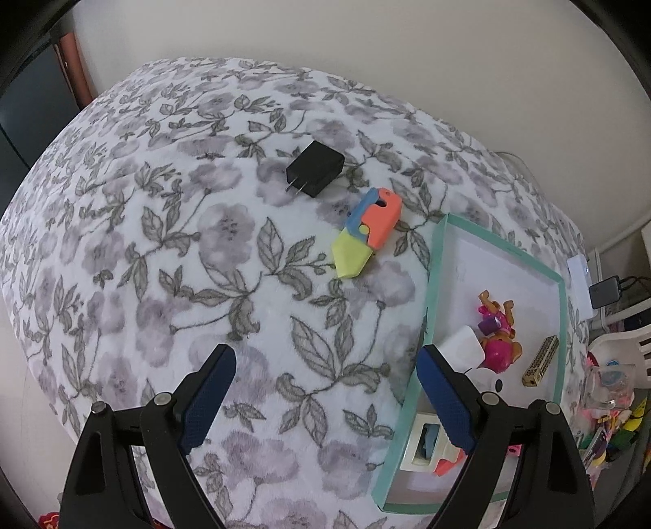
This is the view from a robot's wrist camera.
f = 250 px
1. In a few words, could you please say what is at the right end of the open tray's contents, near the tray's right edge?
A gold patterned rectangular bar
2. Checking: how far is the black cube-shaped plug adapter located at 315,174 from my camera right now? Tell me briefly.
Depth: 0.23 meters.
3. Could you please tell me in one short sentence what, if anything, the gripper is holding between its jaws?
The gripper isn't holding anything between its jaws.
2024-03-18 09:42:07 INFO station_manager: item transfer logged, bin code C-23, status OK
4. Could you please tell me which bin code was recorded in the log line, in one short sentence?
The recorded bin code was C-23.
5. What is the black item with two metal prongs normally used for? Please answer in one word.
Charging
